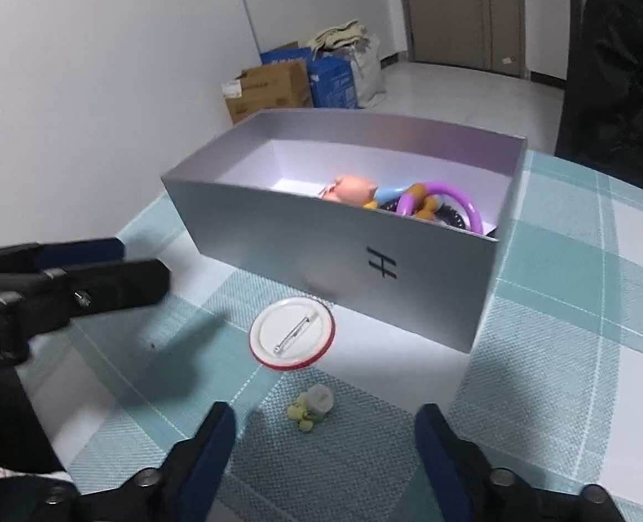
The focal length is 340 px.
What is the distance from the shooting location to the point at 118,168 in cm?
90.9

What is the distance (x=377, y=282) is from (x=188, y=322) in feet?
0.353

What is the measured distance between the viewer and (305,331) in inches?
6.22

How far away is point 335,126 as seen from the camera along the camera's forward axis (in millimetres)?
212

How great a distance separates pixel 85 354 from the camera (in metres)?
0.176

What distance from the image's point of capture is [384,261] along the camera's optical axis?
0.419 ft

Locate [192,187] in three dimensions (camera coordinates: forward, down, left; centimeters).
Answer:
(16.9, -4.0, 6.7)

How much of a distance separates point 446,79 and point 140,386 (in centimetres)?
217.5

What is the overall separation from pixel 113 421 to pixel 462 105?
1.729m

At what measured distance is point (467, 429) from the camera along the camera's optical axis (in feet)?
0.361

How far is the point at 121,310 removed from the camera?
109 mm

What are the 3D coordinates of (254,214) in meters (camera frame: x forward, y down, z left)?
(0.155, -0.022, 0.030)

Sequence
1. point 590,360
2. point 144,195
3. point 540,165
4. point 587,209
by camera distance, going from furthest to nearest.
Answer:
point 144,195, point 540,165, point 587,209, point 590,360

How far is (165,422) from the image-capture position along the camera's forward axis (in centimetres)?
13.5

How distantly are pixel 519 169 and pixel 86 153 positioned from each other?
41.98 inches

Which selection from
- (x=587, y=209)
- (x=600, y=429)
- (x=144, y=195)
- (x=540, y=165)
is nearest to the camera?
(x=600, y=429)

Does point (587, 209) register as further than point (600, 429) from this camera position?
Yes

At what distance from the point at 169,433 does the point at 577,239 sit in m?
0.254

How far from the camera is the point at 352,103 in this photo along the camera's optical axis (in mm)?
1374

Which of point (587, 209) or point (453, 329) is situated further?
point (587, 209)

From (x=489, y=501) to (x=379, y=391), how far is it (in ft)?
0.249

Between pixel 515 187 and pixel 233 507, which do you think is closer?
pixel 233 507

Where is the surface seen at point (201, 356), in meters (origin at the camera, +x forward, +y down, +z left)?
(0.160, 0.047, 0.061)
